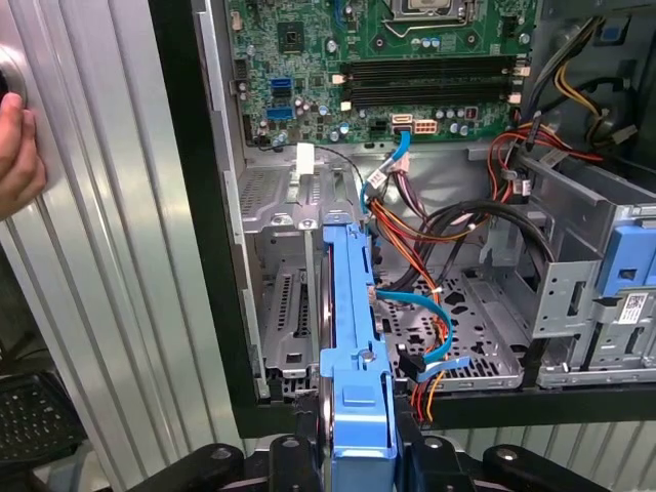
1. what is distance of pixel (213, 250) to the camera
It's roughly 23.6cm from the lens.
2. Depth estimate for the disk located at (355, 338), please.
About 16.4cm.
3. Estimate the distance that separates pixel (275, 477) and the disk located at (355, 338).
Roughly 7.6cm.
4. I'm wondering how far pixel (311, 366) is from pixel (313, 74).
I'd say 23.6cm.
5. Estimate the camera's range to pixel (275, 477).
Depth: 9.4cm.
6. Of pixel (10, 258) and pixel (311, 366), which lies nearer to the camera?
Pixel (311, 366).
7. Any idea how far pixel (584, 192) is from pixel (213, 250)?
About 24.0cm.
